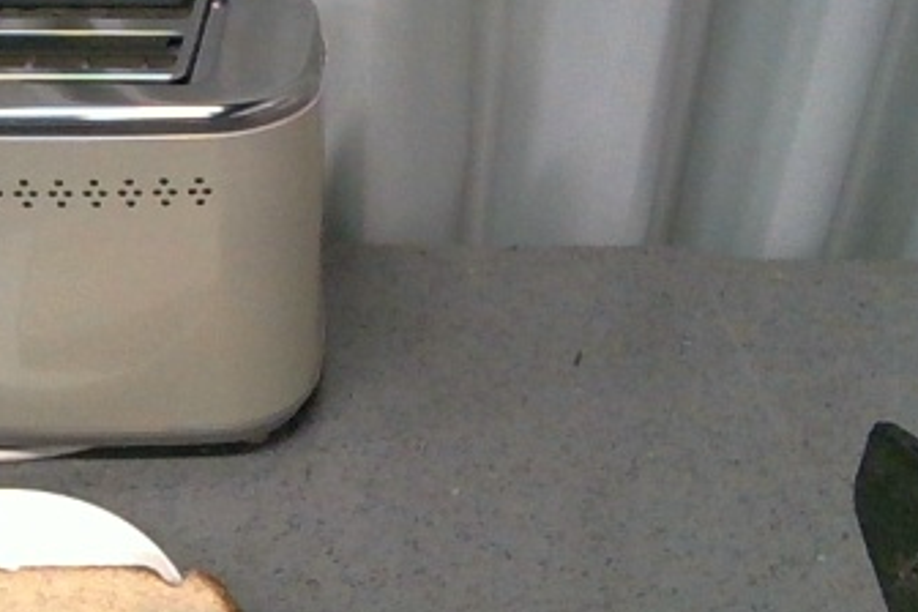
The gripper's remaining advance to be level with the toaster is twenty-nine centimetres.
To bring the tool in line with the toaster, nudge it left.
